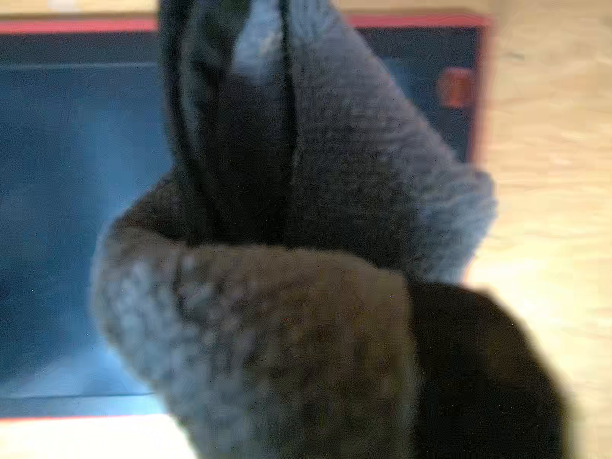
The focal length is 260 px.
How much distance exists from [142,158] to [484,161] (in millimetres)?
128

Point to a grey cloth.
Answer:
[282, 318]

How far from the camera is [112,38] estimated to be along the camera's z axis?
0.273ft

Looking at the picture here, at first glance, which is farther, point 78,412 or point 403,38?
point 78,412

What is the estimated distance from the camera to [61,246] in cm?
9.5

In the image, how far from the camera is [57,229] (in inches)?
3.69

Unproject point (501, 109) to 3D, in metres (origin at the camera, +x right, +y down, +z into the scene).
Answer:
(0.071, -0.041, 0.098)

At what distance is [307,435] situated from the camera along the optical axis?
0.121 ft

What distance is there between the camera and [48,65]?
0.274ft

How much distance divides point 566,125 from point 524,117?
1.6 centimetres

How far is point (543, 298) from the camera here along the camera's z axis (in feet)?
0.378

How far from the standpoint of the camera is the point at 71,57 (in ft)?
0.274

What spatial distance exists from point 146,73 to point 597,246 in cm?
18.6

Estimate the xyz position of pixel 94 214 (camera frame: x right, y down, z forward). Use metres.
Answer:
(-0.081, -0.005, 0.093)

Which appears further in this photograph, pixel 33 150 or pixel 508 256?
pixel 508 256

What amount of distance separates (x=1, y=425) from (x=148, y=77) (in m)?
0.161

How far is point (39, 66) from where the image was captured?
0.083m

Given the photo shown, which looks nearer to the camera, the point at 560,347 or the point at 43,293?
the point at 43,293
